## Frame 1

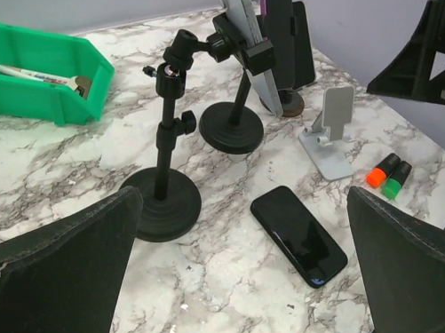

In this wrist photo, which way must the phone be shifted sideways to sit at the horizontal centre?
left
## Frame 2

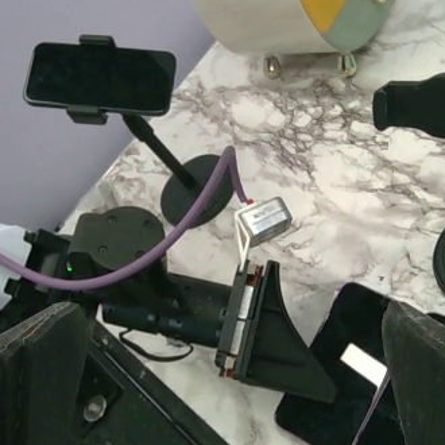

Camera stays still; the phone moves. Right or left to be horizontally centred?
right
